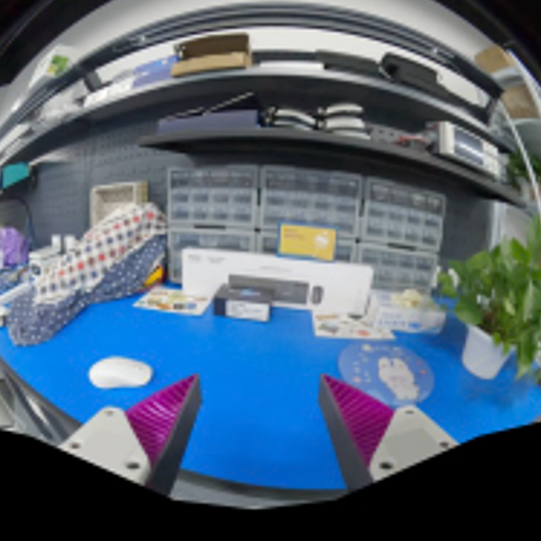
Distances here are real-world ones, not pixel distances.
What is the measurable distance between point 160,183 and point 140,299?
465mm

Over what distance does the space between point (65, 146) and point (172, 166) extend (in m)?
0.749

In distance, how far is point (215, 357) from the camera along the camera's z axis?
462 millimetres

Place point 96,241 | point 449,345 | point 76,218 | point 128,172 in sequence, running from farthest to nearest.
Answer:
point 76,218
point 128,172
point 96,241
point 449,345

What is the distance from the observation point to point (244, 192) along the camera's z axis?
2.251ft

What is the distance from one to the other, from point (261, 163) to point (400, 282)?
596mm

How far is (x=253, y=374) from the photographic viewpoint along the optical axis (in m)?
0.423

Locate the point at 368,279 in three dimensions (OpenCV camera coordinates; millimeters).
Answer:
(265, 21, 645)

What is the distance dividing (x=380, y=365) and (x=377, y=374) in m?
0.032

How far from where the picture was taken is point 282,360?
471 mm

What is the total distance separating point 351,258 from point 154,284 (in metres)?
0.619

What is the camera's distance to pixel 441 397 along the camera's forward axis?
1.142ft

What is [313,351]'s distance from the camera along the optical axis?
50.6 cm

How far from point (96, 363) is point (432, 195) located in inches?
37.03

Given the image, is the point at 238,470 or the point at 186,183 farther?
the point at 186,183

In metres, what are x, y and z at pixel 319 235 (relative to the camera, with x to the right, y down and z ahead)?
(0.125, -0.088, 0.630)

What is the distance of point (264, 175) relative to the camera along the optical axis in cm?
66.2

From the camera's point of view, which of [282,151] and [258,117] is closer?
[258,117]

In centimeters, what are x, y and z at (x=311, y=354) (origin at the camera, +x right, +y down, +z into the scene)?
(8.5, 17.1, 49.5)

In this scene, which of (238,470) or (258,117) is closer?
(238,470)

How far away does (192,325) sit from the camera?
567 millimetres

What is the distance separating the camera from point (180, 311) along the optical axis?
2.045 feet

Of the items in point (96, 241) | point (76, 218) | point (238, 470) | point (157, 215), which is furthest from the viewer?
point (76, 218)
